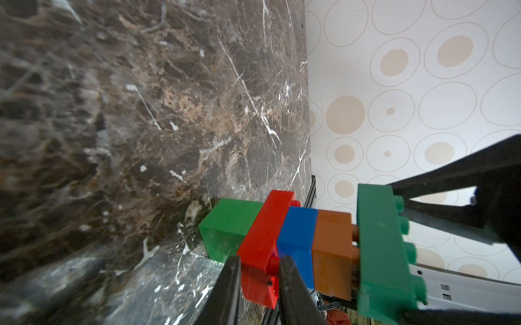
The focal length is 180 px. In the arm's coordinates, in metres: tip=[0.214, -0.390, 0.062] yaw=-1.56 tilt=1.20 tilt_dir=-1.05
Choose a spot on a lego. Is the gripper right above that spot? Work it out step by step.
Lego: pixel (225, 226)
Going straight down, the gripper lands at: (258, 265)
Error right in the image ≈ 0.016 m (measured in the arm's xy plane; from this camera angle, the point appears left of the landing spot)
Error up in the image ≈ 0.010 m
Image right, in the arm's axes = (cos(yaw), sin(yaw)) = (cos(-1.56), sin(-1.56)) = (0.011, -1.000)
Image up, in the arm's axes = (-sin(yaw), cos(yaw)) = (1.000, 0.011)
Move = error right × image right + error up × image up = 0.016 × (0.011, -1.000) + 0.010 × (1.000, 0.011) = (0.010, -0.016) m
Goal = tip + move = (0.214, -0.390) + (0.010, -0.016) = (0.224, -0.406) m
Length of the move = √(0.010² + (-0.016)²) = 0.019 m
Lined up (within 0.02 m)? 0.019 < 0.02, so yes
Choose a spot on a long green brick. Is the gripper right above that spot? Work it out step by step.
Long green brick: pixel (391, 289)
Going straight down, the gripper lands at: (258, 265)
Error right in the image ≈ 0.004 m
Error up in the image ≈ 0.000 m
Image right, in the arm's axes = (cos(yaw), sin(yaw)) = (cos(-1.56), sin(-1.56)) = (0.011, -1.000)
Image up, in the arm's axes = (-sin(yaw), cos(yaw)) = (1.000, 0.011)
Move = error right × image right + error up × image up = 0.004 × (0.011, -1.000) + 0.000 × (1.000, 0.011) = (0.000, -0.004) m
Goal = tip + move = (0.214, -0.390) + (0.000, -0.004) = (0.214, -0.394) m
Length of the move = √(0.000² + (-0.004)²) = 0.004 m
Lined up (within 0.02 m)? 0.004 < 0.02, so yes
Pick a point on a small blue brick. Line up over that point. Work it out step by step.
Small blue brick: pixel (297, 231)
Going straight down, the gripper lands at: (258, 265)
Error right in the image ≈ 0.019 m
Error up in the image ≈ 0.013 m
Image right, in the arm's axes = (cos(yaw), sin(yaw)) = (cos(-1.56), sin(-1.56)) = (0.011, -1.000)
Image up, in the arm's axes = (-sin(yaw), cos(yaw)) = (1.000, 0.011)
Move = error right × image right + error up × image up = 0.019 × (0.011, -1.000) + 0.013 × (1.000, 0.011) = (0.013, -0.019) m
Goal = tip + move = (0.214, -0.390) + (0.013, -0.019) = (0.227, -0.409) m
Length of the move = √(0.013² + (-0.019)²) = 0.023 m
Lined up before the move (within 0.02 m)? 0.023 ≥ 0.02, so no
